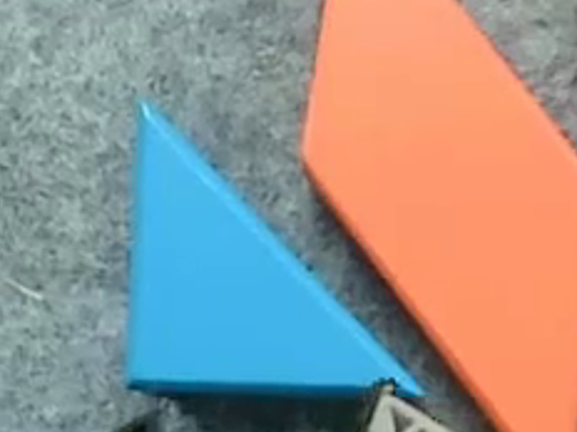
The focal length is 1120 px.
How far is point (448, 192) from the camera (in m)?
0.12
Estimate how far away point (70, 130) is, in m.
0.14
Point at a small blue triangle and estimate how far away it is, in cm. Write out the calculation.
Location: (225, 289)
Edge pixels: (135, 387), (283, 247)
Apparent span = √((283 − 135)² + (387 − 247)²) = 204 px
True span ≈ 2.3 cm
Distance from the camera = focal length × true span / apparent span = 1120 × 2.3 / 204 = 12.6 cm
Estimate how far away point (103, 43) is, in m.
0.14
